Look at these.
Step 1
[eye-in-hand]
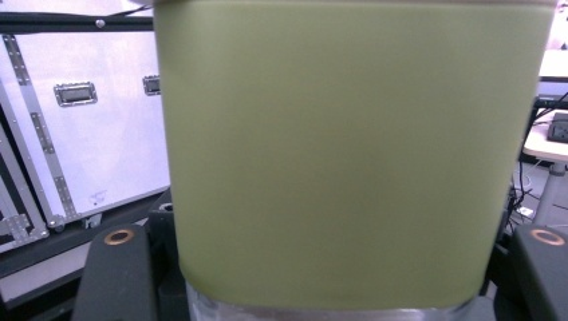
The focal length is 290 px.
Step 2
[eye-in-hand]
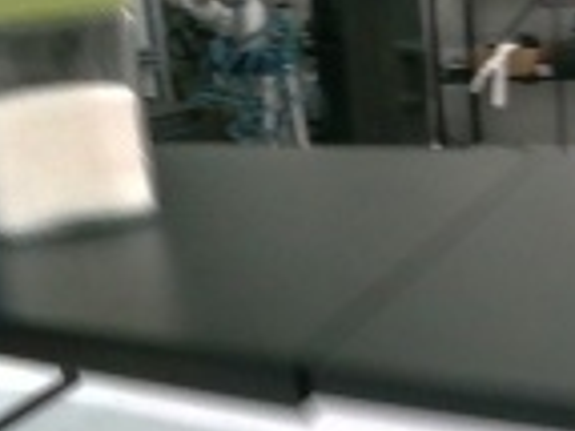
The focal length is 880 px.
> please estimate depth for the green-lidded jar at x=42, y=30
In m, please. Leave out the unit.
0.29
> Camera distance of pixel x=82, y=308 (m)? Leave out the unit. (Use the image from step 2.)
0.23
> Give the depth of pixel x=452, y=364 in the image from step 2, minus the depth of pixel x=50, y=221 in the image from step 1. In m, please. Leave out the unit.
-1.27
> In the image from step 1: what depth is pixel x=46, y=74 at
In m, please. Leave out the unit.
1.30
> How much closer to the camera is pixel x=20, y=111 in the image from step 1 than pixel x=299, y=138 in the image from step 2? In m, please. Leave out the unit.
1.21
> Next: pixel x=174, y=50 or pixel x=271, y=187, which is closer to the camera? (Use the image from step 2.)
pixel x=271, y=187
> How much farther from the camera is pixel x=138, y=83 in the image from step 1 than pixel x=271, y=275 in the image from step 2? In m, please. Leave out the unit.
1.32
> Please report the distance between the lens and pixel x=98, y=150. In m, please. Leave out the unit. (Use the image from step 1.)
1.50
